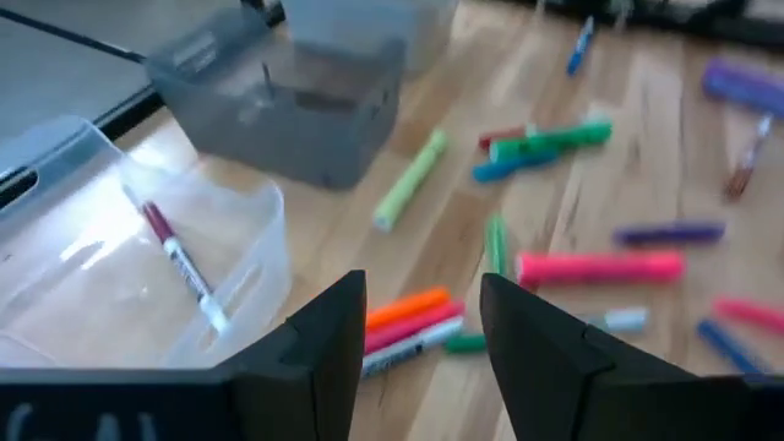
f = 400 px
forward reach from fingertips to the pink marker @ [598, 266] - 15.4 cm
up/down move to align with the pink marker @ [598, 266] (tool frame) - Down: 6.7 cm
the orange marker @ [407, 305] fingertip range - 15.8 cm
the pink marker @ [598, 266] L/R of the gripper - Right
